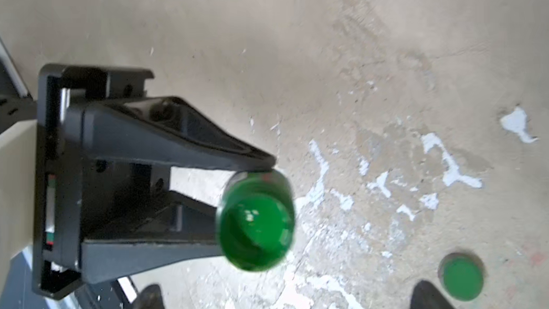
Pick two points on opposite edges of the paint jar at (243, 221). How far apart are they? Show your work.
True span ~ 3.0 cm
Opposite edges: (216, 223), (294, 219)
Span in pixels = sqrt((294 - 216)**2 + (223 - 219)**2) = 78 px
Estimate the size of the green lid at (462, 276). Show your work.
True span ~ 3.6 cm
Opposite edges: (439, 276), (484, 276)
Span in pixels = 484 - 439 = 45 px
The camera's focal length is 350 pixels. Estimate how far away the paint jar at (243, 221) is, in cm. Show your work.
Distance = focal length * true span / span in pixels = 350 * 3.0 / 78 = 13.5 cm
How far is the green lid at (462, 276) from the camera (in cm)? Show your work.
Distance = focal length * true span / span in pixels = 350 * 3.6 / 45 = 28.0 cm
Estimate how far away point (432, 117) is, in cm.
32.4
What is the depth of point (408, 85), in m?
0.330
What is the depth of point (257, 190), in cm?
13.8
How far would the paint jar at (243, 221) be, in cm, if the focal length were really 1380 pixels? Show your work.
Distance = focal length * true span / span in pixels = 1380 * 3.0 / 78 = 53.1 cm
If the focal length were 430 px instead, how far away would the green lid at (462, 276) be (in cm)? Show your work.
Distance = focal length * true span / span in pixels = 430 * 3.6 / 45 = 34.4 cm
